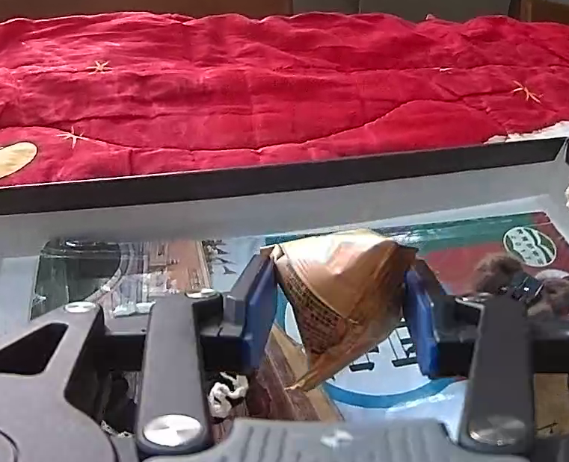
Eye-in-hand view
Input: Quick one: depth of point (432, 203)? Answer in a sentence.
Output: Along the camera's viewing axis, point (432, 203) is 0.285 m out.
Input: How far does the camera sit from point (334, 116)? Answer in a sentence.
Output: The depth of point (334, 116) is 0.370 m.
Input: Estimate the distance that separates point (546, 260) and point (511, 168). Answer in a sentence.
Output: Point (546, 260) and point (511, 168) sit about 0.062 m from each other.
Input: How far does point (511, 168) lie from the point of view of this shot? Answer in a sentence.
Output: From where the picture was taken, point (511, 168) is about 0.294 m away.
Input: How far from point (334, 116) is point (282, 136)? Answer in a sentence.
Output: Taking depth into account, point (282, 136) and point (334, 116) are 0.044 m apart.
